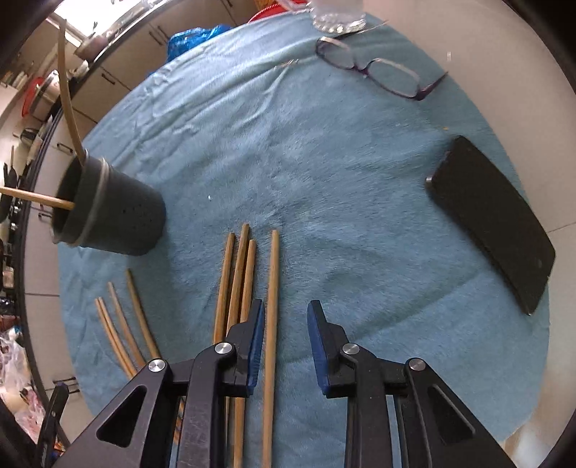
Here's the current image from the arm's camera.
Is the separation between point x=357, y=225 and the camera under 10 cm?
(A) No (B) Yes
A
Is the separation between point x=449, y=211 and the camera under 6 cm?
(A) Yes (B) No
B
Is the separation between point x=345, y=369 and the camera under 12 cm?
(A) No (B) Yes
B
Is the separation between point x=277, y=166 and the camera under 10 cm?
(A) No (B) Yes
A
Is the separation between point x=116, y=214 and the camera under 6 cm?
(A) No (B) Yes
A
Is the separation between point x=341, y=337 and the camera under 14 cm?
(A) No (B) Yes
B
